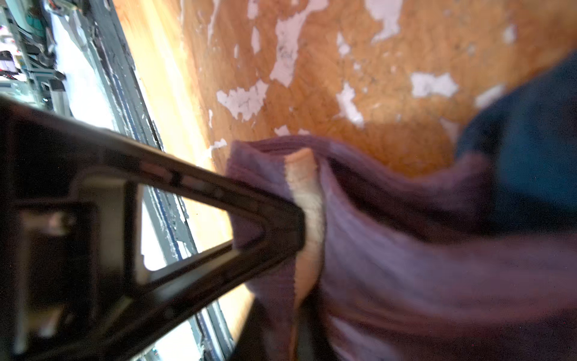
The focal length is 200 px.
whether the surface at x=345, y=34 is farther from the viewer than the surface at x=219, y=96

No

whether the surface at x=209, y=98 is farther from the viewer than the floor seen at x=287, y=53

Yes

whether the surface at x=221, y=32 is farther from the viewer than the surface at x=359, y=90

Yes

whether the surface at x=241, y=294 is farther from the viewer than the surface at x=227, y=199

Yes

